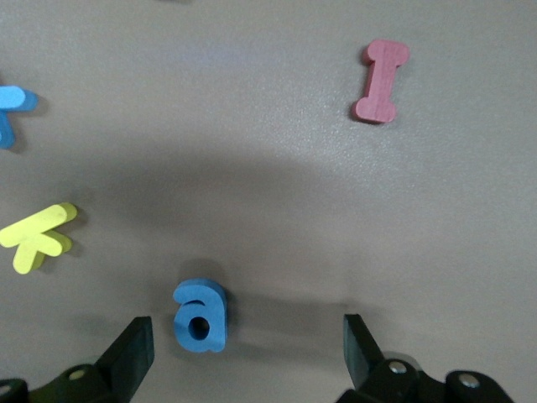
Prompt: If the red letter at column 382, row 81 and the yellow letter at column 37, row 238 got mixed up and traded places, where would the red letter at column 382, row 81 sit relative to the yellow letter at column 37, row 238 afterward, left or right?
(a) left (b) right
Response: a

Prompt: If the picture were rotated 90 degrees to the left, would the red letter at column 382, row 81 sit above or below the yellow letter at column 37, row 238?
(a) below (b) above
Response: b

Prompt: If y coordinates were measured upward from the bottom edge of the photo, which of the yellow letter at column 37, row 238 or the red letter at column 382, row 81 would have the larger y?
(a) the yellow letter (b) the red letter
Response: b

